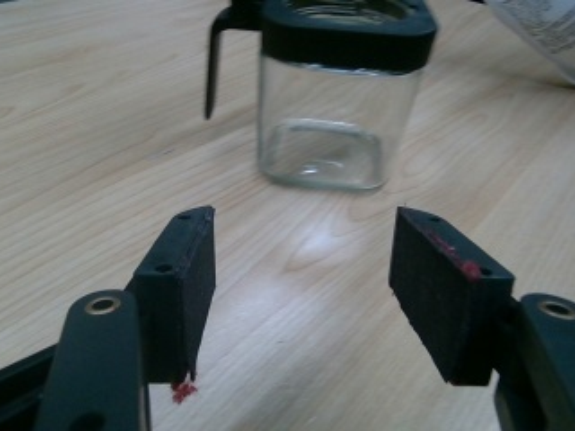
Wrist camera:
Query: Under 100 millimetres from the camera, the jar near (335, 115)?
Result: no
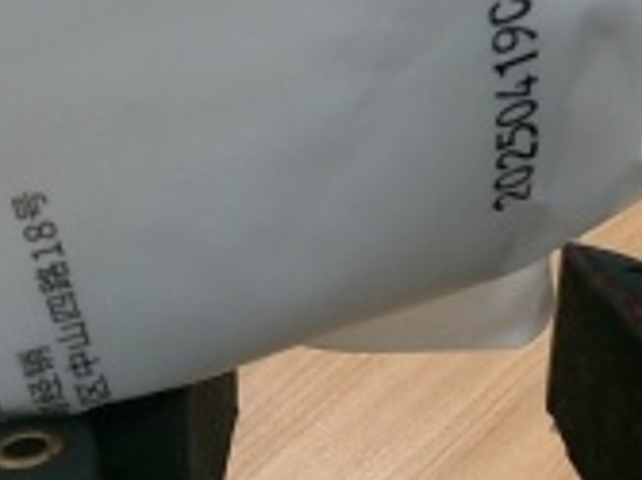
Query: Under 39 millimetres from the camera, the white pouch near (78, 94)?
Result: no
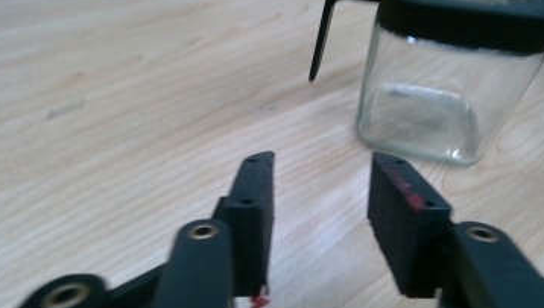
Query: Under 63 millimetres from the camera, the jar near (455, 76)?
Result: no
